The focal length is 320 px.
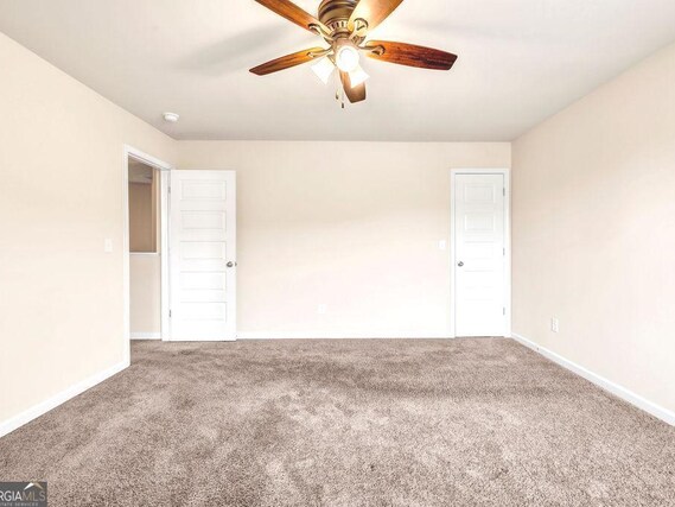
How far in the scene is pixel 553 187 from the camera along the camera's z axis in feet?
10.3

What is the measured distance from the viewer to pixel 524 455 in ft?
5.61

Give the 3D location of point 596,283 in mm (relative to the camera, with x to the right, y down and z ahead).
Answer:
(2148, 246, 2593)

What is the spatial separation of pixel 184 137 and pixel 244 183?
848 millimetres

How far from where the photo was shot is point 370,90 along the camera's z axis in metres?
2.67

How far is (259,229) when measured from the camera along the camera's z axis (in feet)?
13.3

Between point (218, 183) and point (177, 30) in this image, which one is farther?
point (218, 183)

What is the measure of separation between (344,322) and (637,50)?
11.5 ft

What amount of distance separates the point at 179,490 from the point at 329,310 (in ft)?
8.53

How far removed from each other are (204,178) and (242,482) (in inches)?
128

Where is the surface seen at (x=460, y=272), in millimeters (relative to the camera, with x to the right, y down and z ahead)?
(1543, 237, 3961)

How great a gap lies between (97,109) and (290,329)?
112 inches

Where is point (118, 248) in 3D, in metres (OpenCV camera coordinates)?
(-1.98, -0.04, 3.03)

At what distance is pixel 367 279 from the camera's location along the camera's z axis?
4.01 metres

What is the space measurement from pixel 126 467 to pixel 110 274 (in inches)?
70.2

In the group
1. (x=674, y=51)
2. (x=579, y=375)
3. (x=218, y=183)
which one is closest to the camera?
(x=674, y=51)

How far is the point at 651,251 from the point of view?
2116 millimetres

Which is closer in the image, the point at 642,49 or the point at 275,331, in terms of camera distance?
the point at 642,49

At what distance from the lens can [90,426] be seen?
2135 mm

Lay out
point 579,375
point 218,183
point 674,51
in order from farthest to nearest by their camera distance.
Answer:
1. point 218,183
2. point 579,375
3. point 674,51

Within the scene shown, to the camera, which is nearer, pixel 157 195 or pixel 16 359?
pixel 16 359

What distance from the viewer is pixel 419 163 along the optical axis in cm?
399

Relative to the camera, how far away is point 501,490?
4.83 ft
